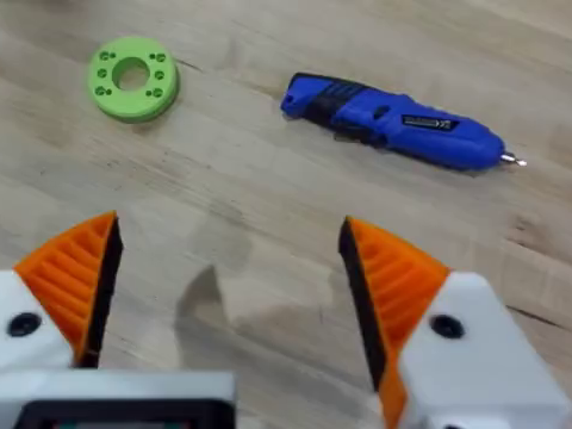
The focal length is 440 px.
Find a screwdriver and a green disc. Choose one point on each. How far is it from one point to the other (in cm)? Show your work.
Screwdriver: pixel (373, 117), depth ≈ 39.9 cm
Green disc: pixel (138, 105), depth ≈ 42.6 cm
Gap across the image ≈ 22.1 cm
Depth gap = 42.6 - 39.9 = 2.7 cm
Distance = √(gap across the image² + depth gap²) = √(22.1² + 2.7²) = 22.3 cm
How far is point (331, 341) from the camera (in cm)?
39.5
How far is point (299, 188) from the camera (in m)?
0.425
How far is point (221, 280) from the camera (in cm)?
40.9
